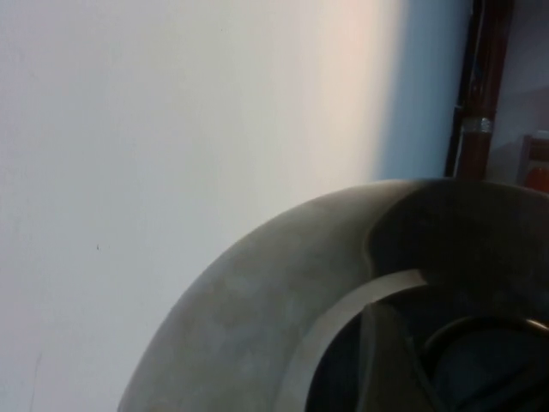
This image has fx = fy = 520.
The surface at <543, 395> and the surface at <418, 378>: which of them is farther from the lens?
Answer: The surface at <543, 395>
Distance between the surface at <418, 378> and the surface at <405, 355> please
[inches]
Answer: 0.3 inches
6 inches — is the surface at <405, 355> closer than that to the camera? (Y/N)
Answer: Y
The surface at <375, 324>: more than 2 inches from the lens or not? (Y/N)
Answer: Y
